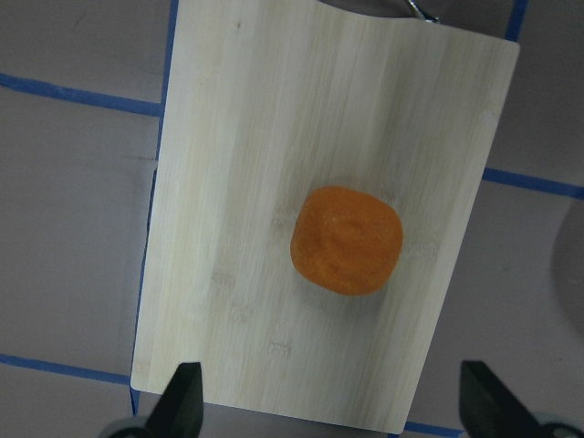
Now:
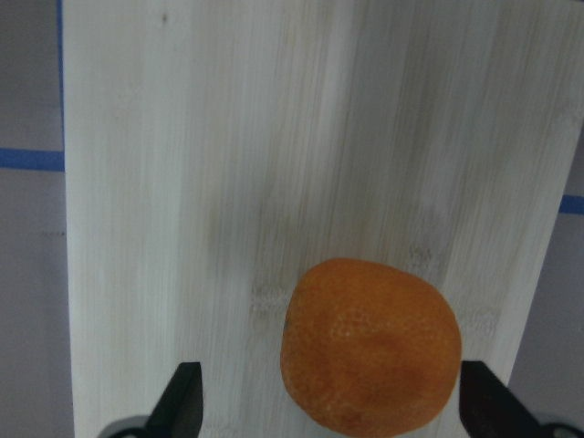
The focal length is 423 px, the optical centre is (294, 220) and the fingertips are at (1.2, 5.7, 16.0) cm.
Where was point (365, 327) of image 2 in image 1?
[344, 215]
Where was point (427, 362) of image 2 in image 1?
[379, 239]
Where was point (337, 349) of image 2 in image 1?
[326, 226]
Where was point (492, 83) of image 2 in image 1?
[440, 85]
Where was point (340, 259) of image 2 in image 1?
[334, 186]
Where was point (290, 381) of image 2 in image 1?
[297, 250]
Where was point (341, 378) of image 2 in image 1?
[327, 243]
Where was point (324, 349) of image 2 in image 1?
[319, 225]
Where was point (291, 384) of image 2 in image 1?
[297, 252]
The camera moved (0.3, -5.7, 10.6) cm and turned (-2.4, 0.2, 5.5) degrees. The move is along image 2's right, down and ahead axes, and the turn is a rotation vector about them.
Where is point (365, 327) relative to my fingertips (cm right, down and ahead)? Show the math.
Same point in image 1: (344, 215)
Lens distortion: small
Without the rotation = (344, 215) rotated by (2.4, -0.2, -5.5) degrees = (341, 193)
Parallax in y = 193 - 327 = -134 px
Pixels from centre = 193 - 220 = -27 px
Depth = (focal length × move down - pixels from centre × move ahead) / parallax = (423 × (-5.7) - (-27) × 10.6) / (-134) = (-2411.1 - (-286.2)) / (-134) = -2124.9 / (-134) = 15.9 cm
Right of the camera = (x - centre x) × depth / focal length = (365 - 294) × 15.9 / 423 = 2.7 cm
Down from the camera = (y - centre y) × depth / focal length = (327 - 220) × 15.9 / 423 = 4.0 cm
From the fingertips = (right, down, depth) - fingertips = (2.7, 4.0, 15.9) - (1.2, 5.7, 16.0) = (1.5, -1.7, -0.1) cm
Between the fingers? maybe
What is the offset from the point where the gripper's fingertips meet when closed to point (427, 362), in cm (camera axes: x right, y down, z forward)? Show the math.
Same point in image 1: (379, 239)
Lens distortion: small
Without the rotation = (379, 239) rotated by (2.4, -0.2, -5.5) degrees = (378, 213)
Parallax in y = 213 - 362 = -149 px
Pixels from centre = 213 - 220 = -7 px
Depth = (focal length × move down - pixels from centre × move ahead) / parallax = (423 × (-5.7) - (-7) × 10.6) / (-149) = (-2411.1 - (-74.2)) / (-149) = -2336.9 / (-149) = 15.7 cm
Right of the camera = (x - centre x) × depth / focal length = (427 - 294) × 15.7 / 423 = 4.9 cm
Down from the camera = (y - centre y) × depth / focal length = (362 - 220) × 15.7 / 423 = 5.3 cm
From the fingertips = (right, down, depth) - fingertips = (4.9, 5.3, 15.7) - (1.2, 5.7, 16.0) = (3.7, -0.4, -0.3) cm
Between the fingers? maybe
